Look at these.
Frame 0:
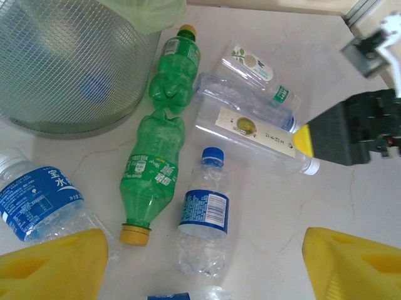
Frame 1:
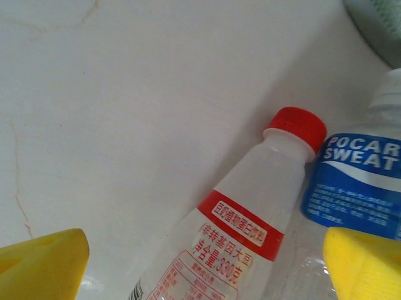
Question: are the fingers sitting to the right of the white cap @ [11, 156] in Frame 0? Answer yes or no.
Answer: Yes.

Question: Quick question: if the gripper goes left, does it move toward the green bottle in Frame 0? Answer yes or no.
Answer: Yes.

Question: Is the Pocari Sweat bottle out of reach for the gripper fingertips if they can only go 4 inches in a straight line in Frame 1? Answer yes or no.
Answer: No.

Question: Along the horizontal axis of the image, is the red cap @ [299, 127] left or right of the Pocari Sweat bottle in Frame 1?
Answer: left

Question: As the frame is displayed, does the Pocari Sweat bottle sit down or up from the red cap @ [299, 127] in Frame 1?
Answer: down

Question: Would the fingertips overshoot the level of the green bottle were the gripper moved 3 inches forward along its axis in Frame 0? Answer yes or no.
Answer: No.

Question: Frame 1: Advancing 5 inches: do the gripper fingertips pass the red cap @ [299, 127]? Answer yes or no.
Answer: Yes.

